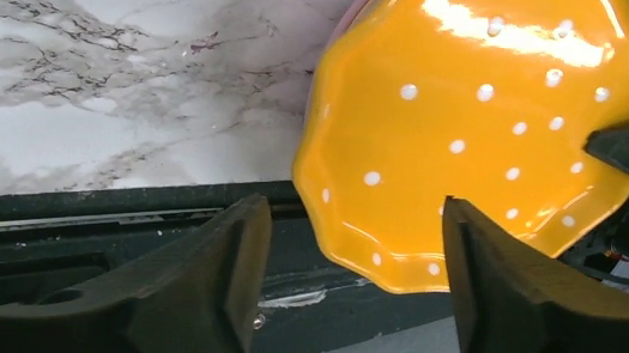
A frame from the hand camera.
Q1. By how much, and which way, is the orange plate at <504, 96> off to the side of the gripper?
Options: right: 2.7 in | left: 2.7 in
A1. right: 2.7 in

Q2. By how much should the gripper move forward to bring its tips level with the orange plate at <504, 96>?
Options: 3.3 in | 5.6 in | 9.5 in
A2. 3.3 in

